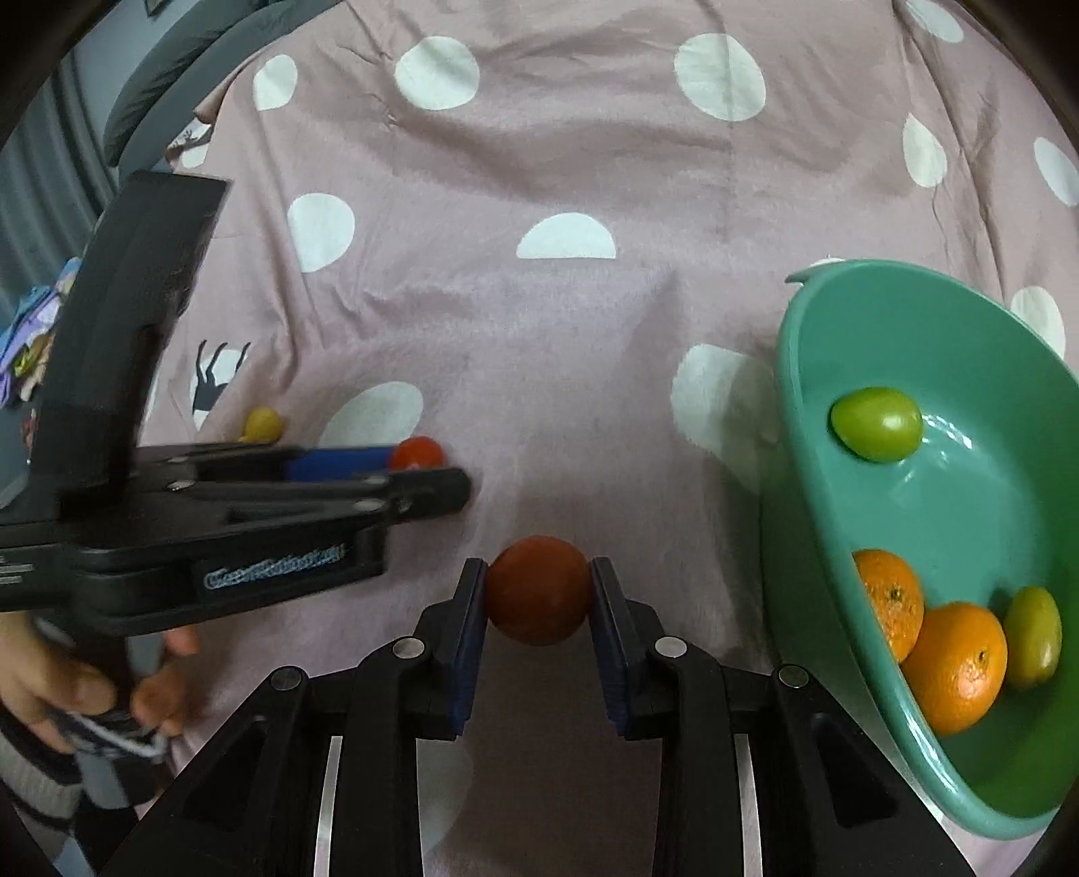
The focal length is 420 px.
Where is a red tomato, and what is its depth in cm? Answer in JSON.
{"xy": [541, 579], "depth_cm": 10.5}
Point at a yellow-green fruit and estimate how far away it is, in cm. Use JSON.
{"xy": [264, 428], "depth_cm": 22.3}
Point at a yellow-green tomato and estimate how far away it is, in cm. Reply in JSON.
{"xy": [878, 421], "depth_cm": 13.0}
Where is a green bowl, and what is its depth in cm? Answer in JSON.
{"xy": [848, 330], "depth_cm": 12.3}
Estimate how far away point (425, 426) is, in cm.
21.3
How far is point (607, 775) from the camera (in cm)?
8.6
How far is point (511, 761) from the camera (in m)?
0.096
